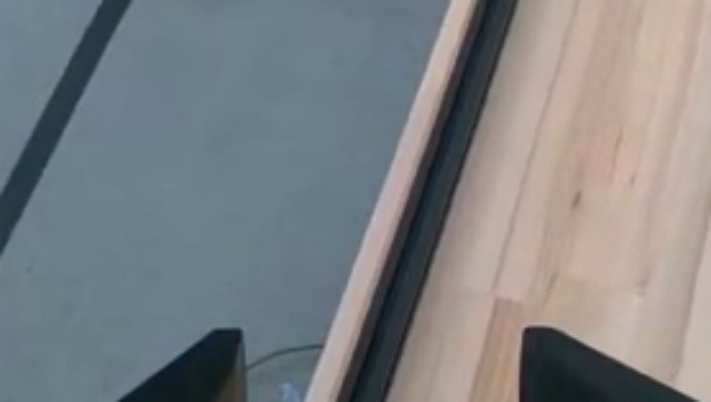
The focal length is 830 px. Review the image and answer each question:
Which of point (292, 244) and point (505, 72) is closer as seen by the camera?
point (505, 72)

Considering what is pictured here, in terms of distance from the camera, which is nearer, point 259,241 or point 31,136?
point 259,241

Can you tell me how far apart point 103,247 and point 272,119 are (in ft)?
1.297

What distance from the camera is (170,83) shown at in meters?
1.657

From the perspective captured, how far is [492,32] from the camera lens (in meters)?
0.503

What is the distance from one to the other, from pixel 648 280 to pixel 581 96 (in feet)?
0.378

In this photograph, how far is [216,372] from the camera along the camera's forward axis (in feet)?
0.292

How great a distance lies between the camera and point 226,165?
1542 millimetres

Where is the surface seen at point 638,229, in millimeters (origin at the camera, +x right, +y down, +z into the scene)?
(146, 15, 437)

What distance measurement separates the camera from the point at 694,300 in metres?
0.415

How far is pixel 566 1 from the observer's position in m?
0.510

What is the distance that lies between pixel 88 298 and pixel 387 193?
44.86 inches

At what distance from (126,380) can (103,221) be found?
32.1 centimetres

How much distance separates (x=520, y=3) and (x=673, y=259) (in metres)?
0.186

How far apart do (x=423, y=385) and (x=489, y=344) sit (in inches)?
1.58

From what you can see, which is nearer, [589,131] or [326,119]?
[589,131]

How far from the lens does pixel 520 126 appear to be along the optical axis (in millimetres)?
479

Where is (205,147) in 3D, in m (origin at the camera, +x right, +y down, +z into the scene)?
(-0.287, -0.101, 1.570)

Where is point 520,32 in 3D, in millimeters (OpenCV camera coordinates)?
(98, -101, 508)

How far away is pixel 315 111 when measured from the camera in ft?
5.090

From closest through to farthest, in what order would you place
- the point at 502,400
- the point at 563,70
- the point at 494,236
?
the point at 502,400
the point at 494,236
the point at 563,70

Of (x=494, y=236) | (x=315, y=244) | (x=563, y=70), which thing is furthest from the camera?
(x=315, y=244)

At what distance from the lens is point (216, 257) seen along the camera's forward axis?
4.785ft
